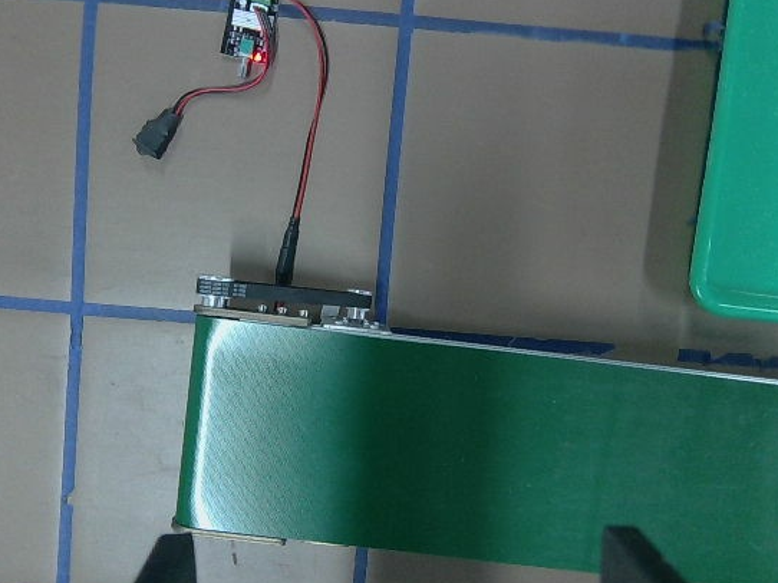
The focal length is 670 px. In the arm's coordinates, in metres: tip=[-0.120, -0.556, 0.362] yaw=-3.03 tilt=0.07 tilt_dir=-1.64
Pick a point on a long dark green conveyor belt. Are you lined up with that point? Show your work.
Long dark green conveyor belt: at (415, 445)
Going straight down, the gripper lands at: (357, 372)
Error right in the image ≈ 0.038 m
Error up in the image ≈ -0.052 m
Image right, in the arm's axes = (cos(yaw), sin(yaw)) = (cos(-3.03), sin(-3.03)) = (-0.994, -0.111)
Image up, in the arm's axes = (-sin(yaw), cos(yaw)) = (0.111, -0.994)
Move = error right * image right + error up * image up = 0.038 * (-0.994, -0.111) + (-0.052) * (0.111, -0.994) = (-0.044, 0.047) m
Goal = tip + move = (-0.120, -0.556) + (-0.044, 0.047) = (-0.164, -0.509) m
Distance to move = sqrt((-0.044)^2 + 0.047^2) = 0.064 m
Lined up (within 0.02 m)? 0.064 >= 0.02, so no
